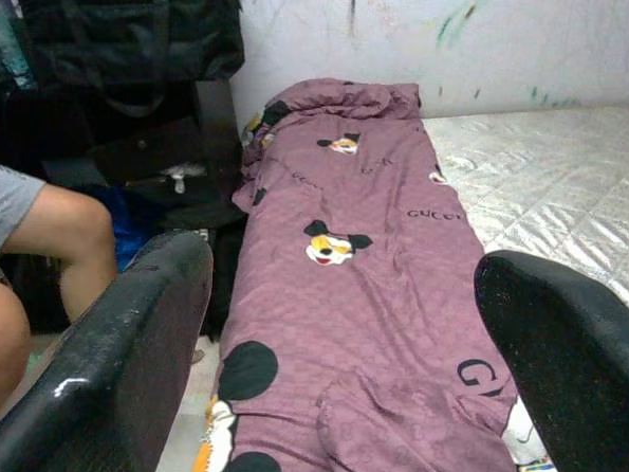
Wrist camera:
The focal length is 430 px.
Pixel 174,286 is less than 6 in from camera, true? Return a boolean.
true

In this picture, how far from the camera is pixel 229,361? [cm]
That's 58.8 cm.

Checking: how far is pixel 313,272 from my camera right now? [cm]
Approximately 71.5 cm.

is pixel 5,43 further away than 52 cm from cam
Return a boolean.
true

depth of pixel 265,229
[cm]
Depth: 84.5 cm.

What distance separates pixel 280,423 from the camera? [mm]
The camera is 473 mm from pixel 280,423.

